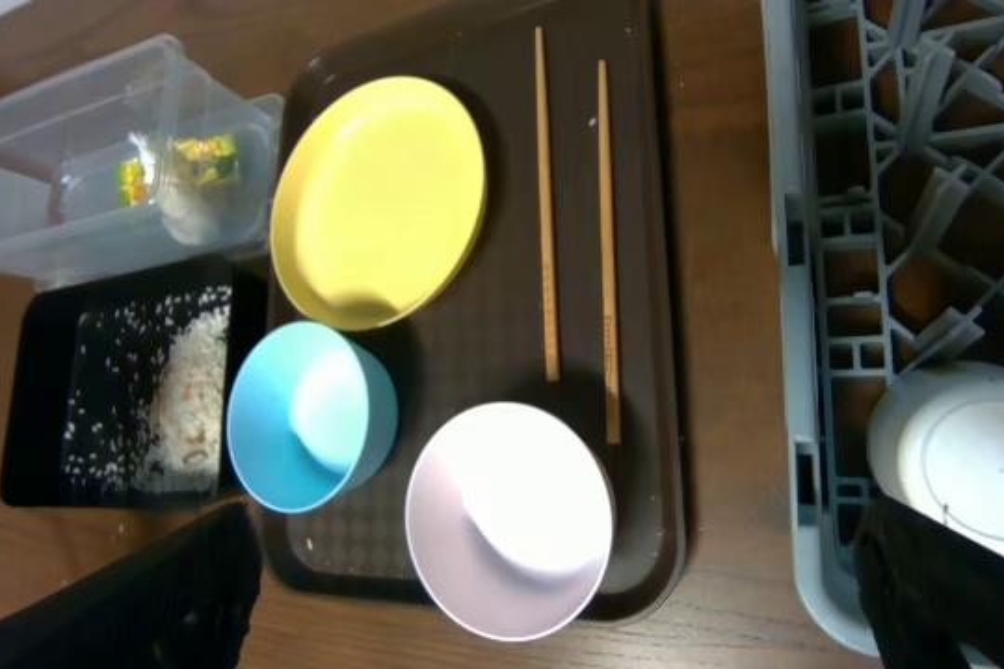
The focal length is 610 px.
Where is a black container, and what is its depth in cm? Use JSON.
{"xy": [90, 363], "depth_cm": 55.0}
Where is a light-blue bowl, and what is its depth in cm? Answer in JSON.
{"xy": [313, 402], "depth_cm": 42.8}
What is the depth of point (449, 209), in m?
0.409
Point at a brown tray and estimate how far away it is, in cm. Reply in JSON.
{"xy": [462, 352], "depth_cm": 39.1}
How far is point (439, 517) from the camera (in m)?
0.345
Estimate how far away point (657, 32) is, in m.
0.373
